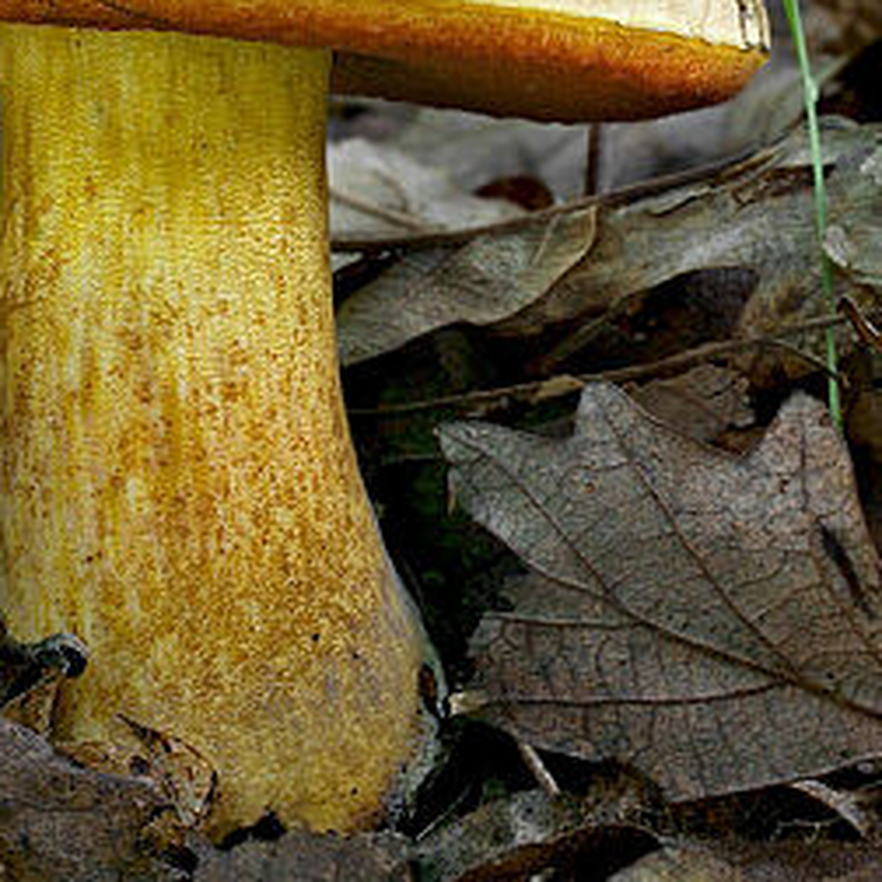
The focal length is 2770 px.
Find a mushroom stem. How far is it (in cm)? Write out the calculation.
Position in the image: (187, 425)
Opposite edges: (110, 33), (292, 824)
Size in the image = sqrt((292 - 110)^2 + (824 - 33)^2) = 812 px
True size ≈ 8.0 cm
Distance from the camera = focal length * true size / size in the image = 2770 * 8.0 / 812 = 27.3 cm
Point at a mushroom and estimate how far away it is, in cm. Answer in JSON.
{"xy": [159, 82], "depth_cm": 26.8}
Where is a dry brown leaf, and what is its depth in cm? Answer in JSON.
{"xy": [701, 610], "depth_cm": 26.3}
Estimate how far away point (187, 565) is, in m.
0.27
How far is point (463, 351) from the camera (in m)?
0.32
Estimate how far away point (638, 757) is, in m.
0.26
